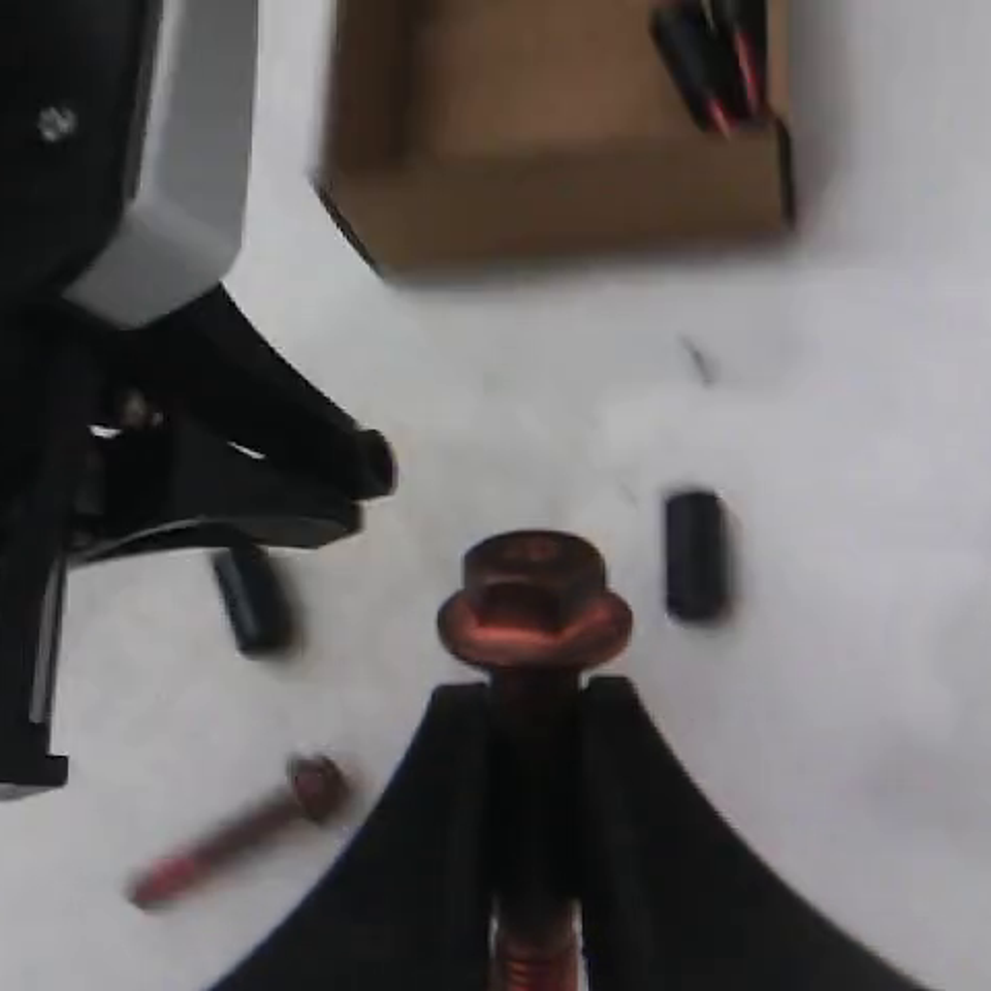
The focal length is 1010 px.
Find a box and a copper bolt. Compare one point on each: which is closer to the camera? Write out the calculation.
Box: pixel (504, 129), depth: about 30.7 cm
Copper bolt: pixel (312, 795), depth: about 25.9 cm
Comparison: 25.9 < 30.7
Closer to the camera: copper bolt
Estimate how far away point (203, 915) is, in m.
0.257
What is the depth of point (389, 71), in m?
0.314
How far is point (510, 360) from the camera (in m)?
0.281
